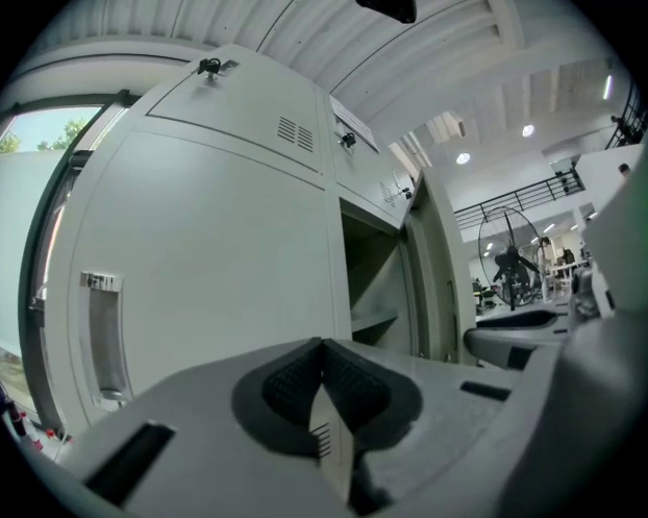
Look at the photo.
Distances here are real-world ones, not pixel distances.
Distance, point (291, 136) to point (292, 353)? A rough figure will do. Answer in a sentence. Answer: The distance is about 28 centimetres.
In this photo, does point (232, 142) lie less than 6 centimetres from the point the shot was taken from? Answer yes or no. Answer: no
What's the range from the camera to point (292, 353)? A rough figure will do. Tell me briefly. Answer: Close to 8 centimetres.
Compute the depth of point (188, 303) in camera coordinates. A rough figure will do. Tell me briefly. Answer: Roughly 9 centimetres.
What's the distance from my viewpoint to point (291, 136)? A rough figure will do. Answer in a sentence. Answer: It's about 21 centimetres away.
What's farther from the viewpoint: point (327, 261) or point (322, 158)? Answer in a sentence. Answer: I think point (322, 158).
How far back from the lens is point (259, 310)? A rough figure will do. Tell me briefly. Answer: 13 centimetres or so.
